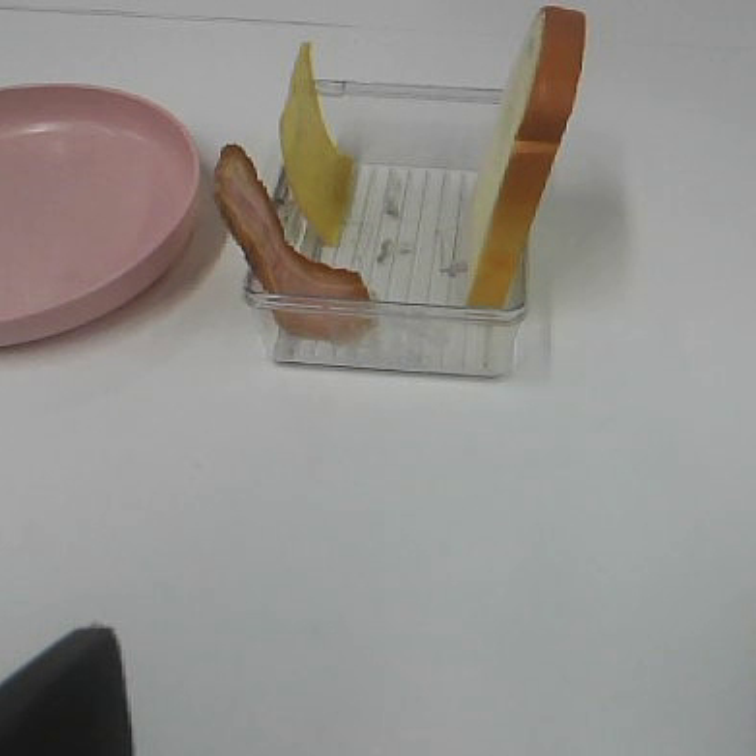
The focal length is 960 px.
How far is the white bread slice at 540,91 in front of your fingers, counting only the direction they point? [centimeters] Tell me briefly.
34.0 cm from the fingertips.
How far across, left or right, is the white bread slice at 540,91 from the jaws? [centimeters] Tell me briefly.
Maybe 5.4 cm to the right.
